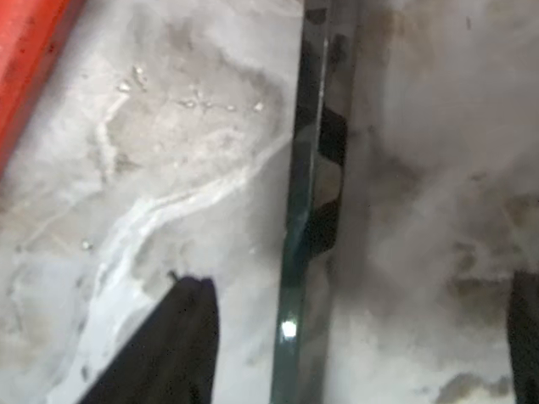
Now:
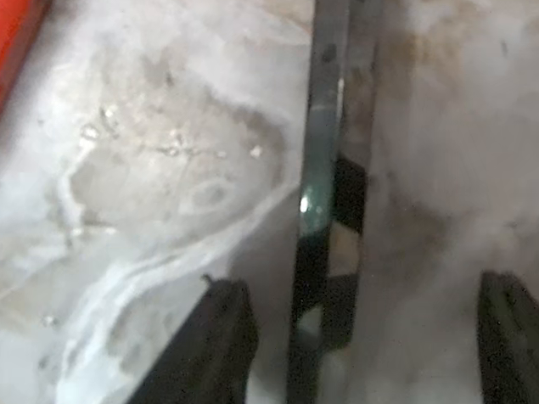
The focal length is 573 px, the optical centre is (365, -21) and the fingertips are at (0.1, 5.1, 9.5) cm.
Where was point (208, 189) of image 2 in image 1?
[219, 137]
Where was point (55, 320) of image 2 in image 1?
[90, 245]
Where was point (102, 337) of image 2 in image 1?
[128, 262]
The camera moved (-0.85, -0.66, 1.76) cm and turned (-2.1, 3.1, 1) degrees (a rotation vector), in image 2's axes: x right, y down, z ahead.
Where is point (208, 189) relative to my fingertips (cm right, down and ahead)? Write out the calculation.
Match in image 1: (219, 137)
Lens distortion: small
With the camera's turn undone = (219, 137) rotated by (2.1, -3.1, -1) degrees = (190, 120)
Disparity in y = 120 - 189 = -69 px
Pixels from centre = 120 - (-21) = 141 px
Depth = (focal length * move down - pixels from centre * move ahead) / disparity = (573 * (-0.66) - 141 * 1.76) / (-69) = (-378.18 - 248.16) / (-69) = -626.34 / (-69) = 9.1 cm
Right of the camera ≈ -2.5 cm
Down from the camera ≈ 3.1 cm
From the fingertips = (right, down, depth) - fingertips = (-2.5, 3.1, 9.1) - (0.1, 5.1, 9.5) = (-2.6, -2.0, -0.4) cm
If I closed now, would that point be between the fingertips? no
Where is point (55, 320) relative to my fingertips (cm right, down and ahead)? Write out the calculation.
Match in image 1: (90, 245)
Lens distortion: small
With the camera's turn undone = (90, 245) rotated by (2.1, -3.1, -1) degrees = (60, 232)
Disparity in y = 232 - 320 = -88 px
Pixels from centre = 232 - (-21) = 253 px
Depth = (focal length * move down - pixels from centre * move ahead) / disparity = (573 * (-0.66) - 253 * 1.76) / (-88) = (-378.18 - 445.28) / (-88) = -823.46 / (-88) = 9.4 cm
Right of the camera ≈ -5.1 cm
Down from the camera ≈ 5.2 cm
From the fingertips = (right, down, depth) - fingertips = (-5.1, 5.2, 9.4) - (0.1, 5.1, 9.5) = (-5.2, 0.1, -0.1) cm
If I closed now, would that point be between the fingertips? no
